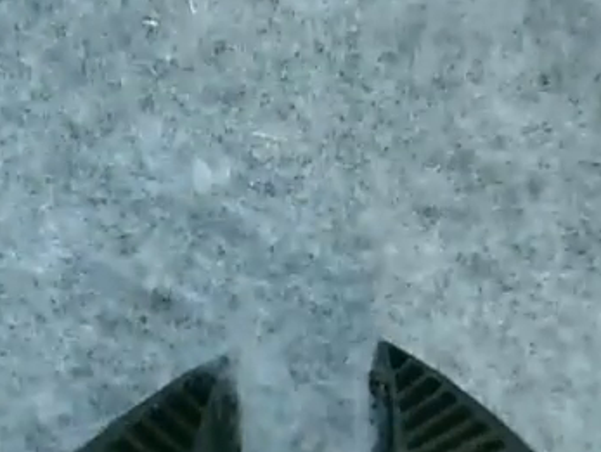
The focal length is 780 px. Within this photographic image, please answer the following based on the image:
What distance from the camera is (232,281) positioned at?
0.431ft

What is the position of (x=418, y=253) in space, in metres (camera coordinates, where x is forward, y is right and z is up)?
(0.131, 0.020, -0.005)

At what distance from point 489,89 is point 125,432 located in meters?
0.081

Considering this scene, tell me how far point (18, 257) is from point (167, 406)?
1.62 inches

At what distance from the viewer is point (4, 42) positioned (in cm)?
13.6

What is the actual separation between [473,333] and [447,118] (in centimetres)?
3.6

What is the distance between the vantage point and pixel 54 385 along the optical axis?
130 mm

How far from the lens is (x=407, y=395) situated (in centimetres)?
10.8

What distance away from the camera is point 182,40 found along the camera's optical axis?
0.135 metres

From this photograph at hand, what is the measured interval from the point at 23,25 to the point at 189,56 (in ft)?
0.097

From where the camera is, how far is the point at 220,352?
13.0 centimetres

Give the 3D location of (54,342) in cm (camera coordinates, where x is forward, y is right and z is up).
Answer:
(13.1, -4.2, -2.0)

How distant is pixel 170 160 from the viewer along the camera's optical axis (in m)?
0.133

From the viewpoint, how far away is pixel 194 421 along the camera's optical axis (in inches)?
4.35

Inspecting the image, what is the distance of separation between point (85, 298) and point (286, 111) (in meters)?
0.047

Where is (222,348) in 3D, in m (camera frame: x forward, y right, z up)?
(0.130, -0.013, -0.021)

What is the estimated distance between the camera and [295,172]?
133 millimetres

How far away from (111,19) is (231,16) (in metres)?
0.021
